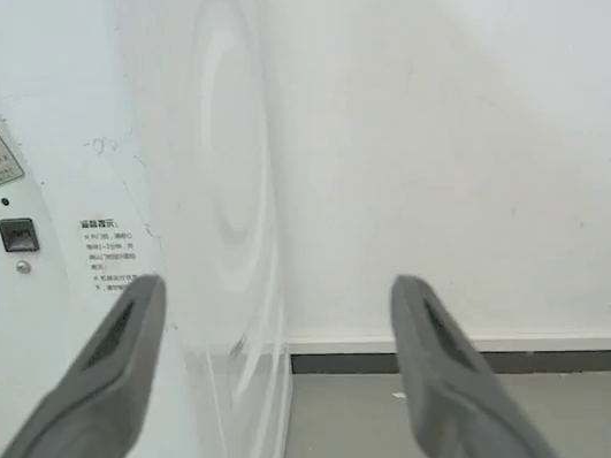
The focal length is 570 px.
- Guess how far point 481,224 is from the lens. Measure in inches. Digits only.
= 33.2
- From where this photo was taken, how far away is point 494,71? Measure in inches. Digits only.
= 30.4
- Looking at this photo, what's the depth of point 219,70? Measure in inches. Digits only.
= 19.6
